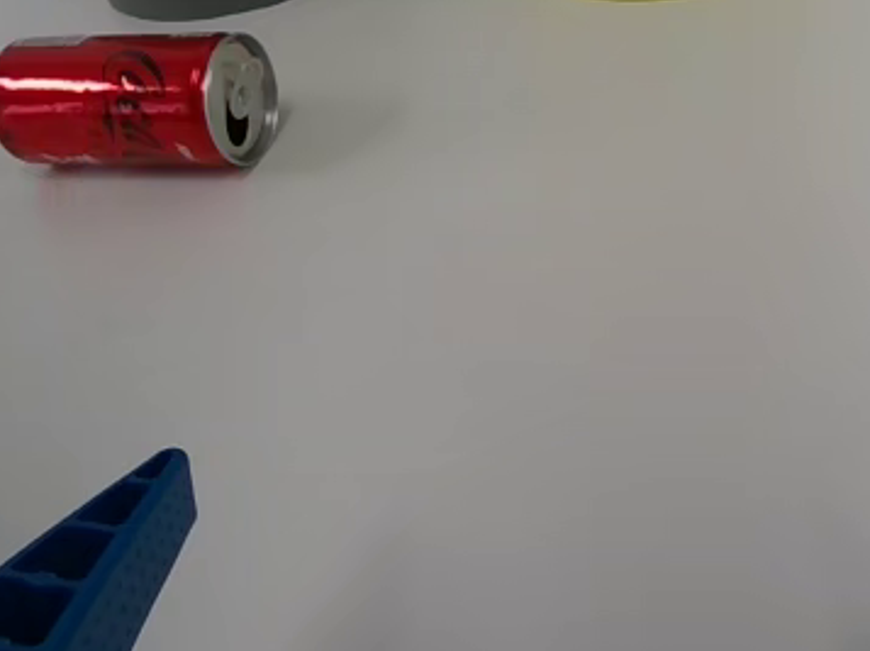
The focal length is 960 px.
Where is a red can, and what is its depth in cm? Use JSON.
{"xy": [208, 98], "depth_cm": 35.6}
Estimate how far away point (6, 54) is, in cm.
37.9
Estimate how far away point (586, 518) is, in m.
0.24
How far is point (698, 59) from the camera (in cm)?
41.5
